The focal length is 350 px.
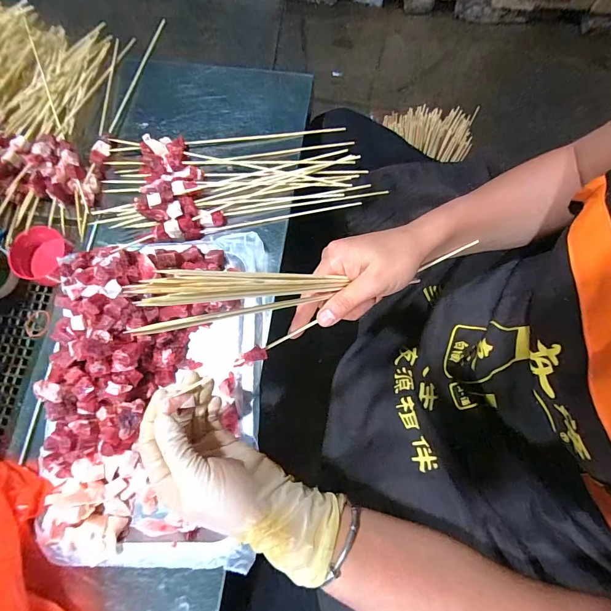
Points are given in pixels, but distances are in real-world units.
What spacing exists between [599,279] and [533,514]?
0.822 ft

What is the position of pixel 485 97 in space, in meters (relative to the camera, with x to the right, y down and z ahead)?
(0.660, -0.762, 1.271)

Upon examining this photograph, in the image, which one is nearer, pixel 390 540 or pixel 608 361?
pixel 608 361

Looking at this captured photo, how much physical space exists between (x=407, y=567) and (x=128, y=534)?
0.843 ft

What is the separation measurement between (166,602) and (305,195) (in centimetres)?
43.8

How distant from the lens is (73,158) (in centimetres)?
41.2

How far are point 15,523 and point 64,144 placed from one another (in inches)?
15.65

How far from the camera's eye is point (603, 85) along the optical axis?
3.939 ft

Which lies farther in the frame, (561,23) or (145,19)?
(145,19)

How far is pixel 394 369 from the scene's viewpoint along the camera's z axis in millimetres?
482

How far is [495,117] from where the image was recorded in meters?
1.304

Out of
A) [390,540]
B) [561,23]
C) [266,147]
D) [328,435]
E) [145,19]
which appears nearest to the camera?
[390,540]

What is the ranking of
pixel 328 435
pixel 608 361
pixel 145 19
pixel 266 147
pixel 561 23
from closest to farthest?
pixel 608 361
pixel 266 147
pixel 328 435
pixel 561 23
pixel 145 19

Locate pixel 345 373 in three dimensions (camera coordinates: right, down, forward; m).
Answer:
(0.060, 0.103, 0.525)

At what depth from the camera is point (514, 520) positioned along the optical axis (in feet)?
1.128

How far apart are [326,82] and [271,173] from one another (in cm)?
120.3

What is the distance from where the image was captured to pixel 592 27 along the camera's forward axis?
111.7 cm

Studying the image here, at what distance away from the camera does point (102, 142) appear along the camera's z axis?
0.430 meters

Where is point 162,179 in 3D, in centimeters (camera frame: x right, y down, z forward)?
(-16.9, -14.9, 41.0)

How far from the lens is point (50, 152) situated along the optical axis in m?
0.398

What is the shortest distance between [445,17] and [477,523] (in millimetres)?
1479

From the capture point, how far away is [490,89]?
49.32 inches

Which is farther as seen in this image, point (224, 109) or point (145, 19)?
point (145, 19)
